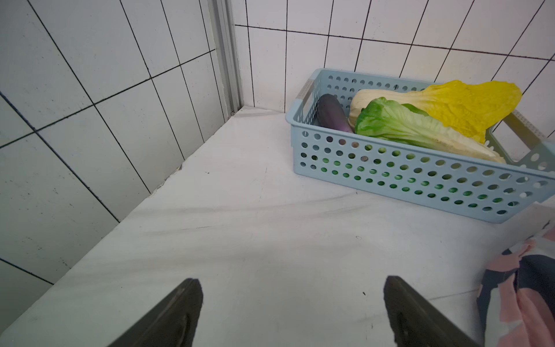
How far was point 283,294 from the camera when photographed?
0.177 metres

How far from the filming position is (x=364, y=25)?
31.8 centimetres

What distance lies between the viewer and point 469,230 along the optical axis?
0.740ft

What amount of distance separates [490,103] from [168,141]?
0.484 meters

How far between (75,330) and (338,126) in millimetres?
337

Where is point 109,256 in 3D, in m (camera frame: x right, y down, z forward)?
(-0.175, 0.080, 0.197)

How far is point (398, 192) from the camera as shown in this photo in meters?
0.245

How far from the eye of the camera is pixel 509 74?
11.64 inches

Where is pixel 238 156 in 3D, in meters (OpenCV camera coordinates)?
(-0.069, -0.024, 0.314)

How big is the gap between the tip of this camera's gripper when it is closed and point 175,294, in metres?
0.046

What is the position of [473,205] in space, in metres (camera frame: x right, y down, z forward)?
(0.226, 0.036, 0.228)

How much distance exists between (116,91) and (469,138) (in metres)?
0.438

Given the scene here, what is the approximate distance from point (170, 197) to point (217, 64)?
29.3cm

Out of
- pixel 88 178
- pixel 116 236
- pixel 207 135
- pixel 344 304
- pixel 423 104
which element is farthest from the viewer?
pixel 207 135

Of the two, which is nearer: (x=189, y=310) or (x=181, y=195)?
(x=189, y=310)

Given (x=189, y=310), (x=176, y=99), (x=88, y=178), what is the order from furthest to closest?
(x=176, y=99) > (x=88, y=178) > (x=189, y=310)

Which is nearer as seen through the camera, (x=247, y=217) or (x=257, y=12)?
(x=247, y=217)

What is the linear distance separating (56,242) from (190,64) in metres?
0.307

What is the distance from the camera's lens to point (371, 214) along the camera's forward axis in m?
0.238

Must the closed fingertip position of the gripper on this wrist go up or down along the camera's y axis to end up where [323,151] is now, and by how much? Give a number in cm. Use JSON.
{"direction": "up", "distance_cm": 7.5}

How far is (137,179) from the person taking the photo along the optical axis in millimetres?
296

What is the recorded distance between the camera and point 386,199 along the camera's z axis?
252 millimetres

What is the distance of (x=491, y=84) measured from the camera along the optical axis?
0.259 meters

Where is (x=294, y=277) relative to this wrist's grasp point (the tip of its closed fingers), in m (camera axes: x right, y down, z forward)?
(0.013, 0.044, 0.092)

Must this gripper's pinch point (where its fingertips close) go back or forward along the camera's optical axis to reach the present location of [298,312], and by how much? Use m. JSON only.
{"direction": "forward", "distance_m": 0.072}

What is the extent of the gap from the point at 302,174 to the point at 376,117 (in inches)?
4.61

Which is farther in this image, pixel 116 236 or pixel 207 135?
pixel 207 135
